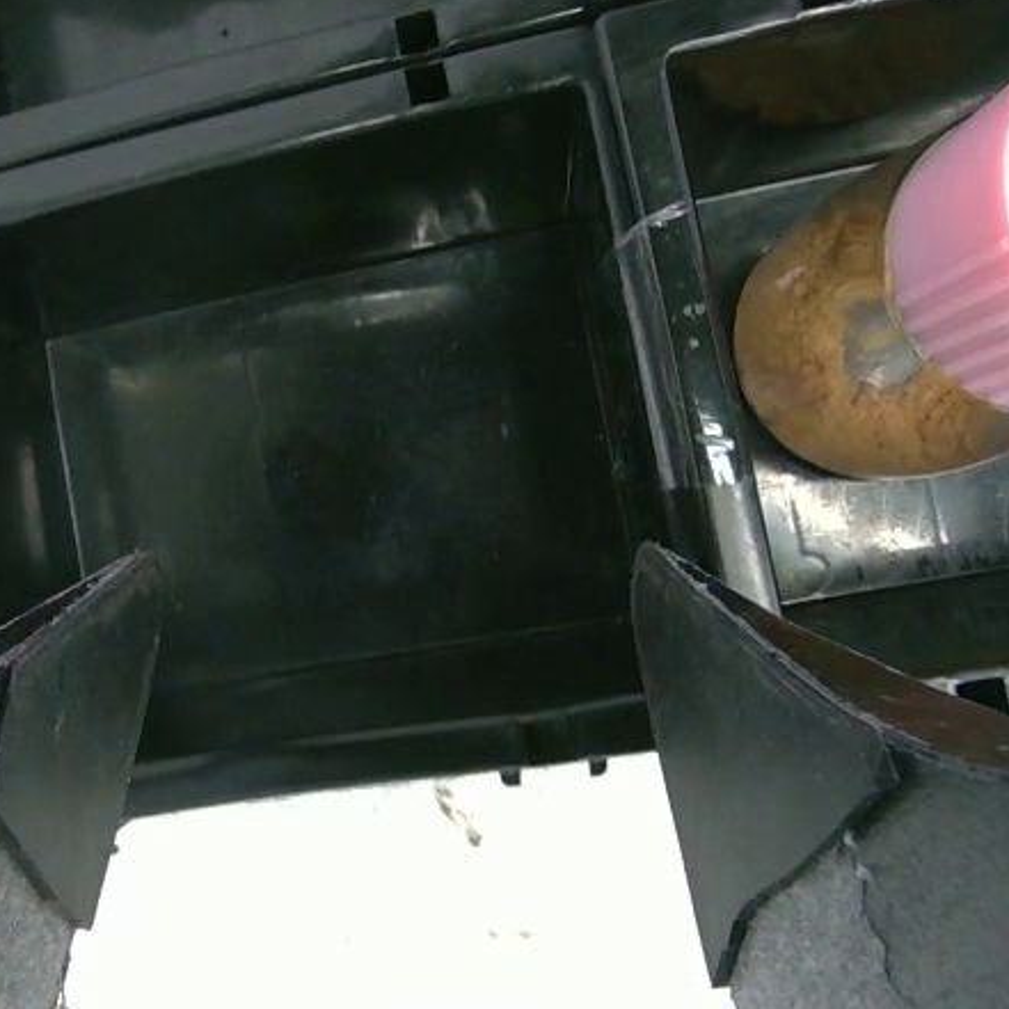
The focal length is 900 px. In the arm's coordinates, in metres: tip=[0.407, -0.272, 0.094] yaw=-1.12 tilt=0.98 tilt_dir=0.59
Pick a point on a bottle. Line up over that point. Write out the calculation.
Bottle: at (952, 298)
Going straight down, the gripper lands at: (460, 562)
Gap right in the picture: about 0.080 m
Gap up in the picture: about 0.038 m
Picture right, in the arm's axes = (cos(yaw), sin(yaw)) = (cos(-1.12), sin(-1.12)) = (0.436, -0.900)
Picture up, in the arm's axes = (-sin(yaw), cos(yaw)) = (0.900, 0.436)
Move = gap right * picture right + gap up * picture up = 0.080 * (0.436, -0.900) + 0.038 * (0.900, 0.436) = (0.069, -0.055) m
Target = tip + move = (0.407, -0.272) + (0.069, -0.055) = (0.476, -0.327) m
Length of the move = sqrt(0.069^2 + (-0.055)^2) = 0.088 m
Already lined up (within 0.02 m)? 0.088 >= 0.02, so no
